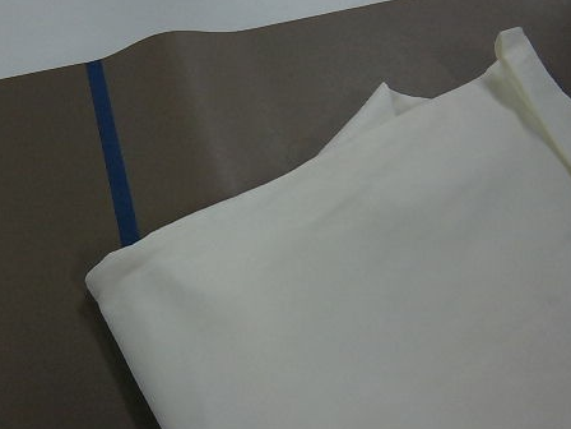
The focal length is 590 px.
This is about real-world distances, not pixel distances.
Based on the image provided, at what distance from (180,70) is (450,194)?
176 mm

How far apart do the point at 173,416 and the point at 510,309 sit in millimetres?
167

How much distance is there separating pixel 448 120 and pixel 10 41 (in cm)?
38.7

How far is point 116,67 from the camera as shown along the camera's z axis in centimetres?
36.1

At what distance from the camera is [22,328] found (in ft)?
0.912

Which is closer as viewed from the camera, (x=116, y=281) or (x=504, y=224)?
(x=116, y=281)

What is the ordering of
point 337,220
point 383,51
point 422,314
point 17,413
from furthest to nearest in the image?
point 383,51 > point 337,220 > point 422,314 > point 17,413

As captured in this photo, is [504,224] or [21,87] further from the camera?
[21,87]

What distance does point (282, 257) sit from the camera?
1.000 feet

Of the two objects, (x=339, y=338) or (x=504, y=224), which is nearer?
(x=339, y=338)

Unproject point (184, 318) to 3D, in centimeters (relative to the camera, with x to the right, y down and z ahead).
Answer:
(-4.8, 4.9, 28.3)

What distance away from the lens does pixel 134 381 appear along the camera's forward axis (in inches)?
10.70

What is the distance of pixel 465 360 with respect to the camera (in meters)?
0.285

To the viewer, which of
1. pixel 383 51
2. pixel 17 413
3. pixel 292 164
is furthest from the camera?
pixel 383 51

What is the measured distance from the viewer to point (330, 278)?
0.990 ft

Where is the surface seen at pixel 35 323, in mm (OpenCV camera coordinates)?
(-120, 53, 280)

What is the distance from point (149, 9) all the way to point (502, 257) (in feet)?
1.284

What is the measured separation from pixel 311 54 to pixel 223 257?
6.15 inches

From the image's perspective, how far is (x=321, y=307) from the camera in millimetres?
294

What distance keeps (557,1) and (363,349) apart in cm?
29.1

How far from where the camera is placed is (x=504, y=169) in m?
0.343

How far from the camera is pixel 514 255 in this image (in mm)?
315

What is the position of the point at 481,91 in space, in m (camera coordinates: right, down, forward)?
(0.120, -0.076, 0.372)
